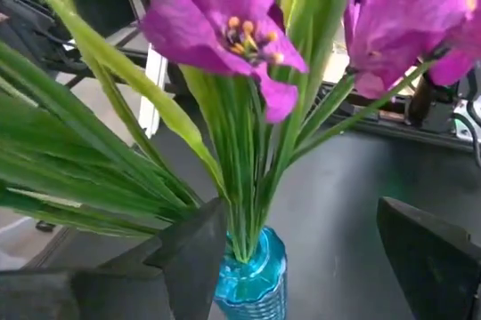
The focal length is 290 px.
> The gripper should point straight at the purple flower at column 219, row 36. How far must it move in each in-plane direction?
2.6 centimetres left, 6.0 centimetres up
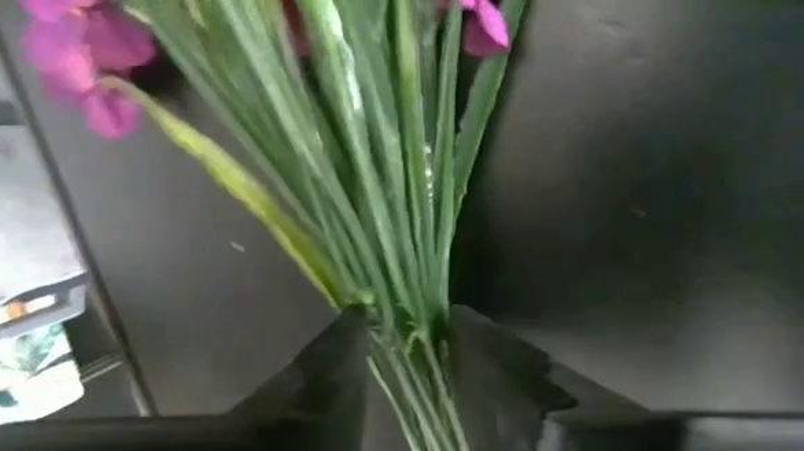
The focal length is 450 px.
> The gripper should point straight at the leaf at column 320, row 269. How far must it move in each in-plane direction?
2.3 centimetres left, 1.3 centimetres up
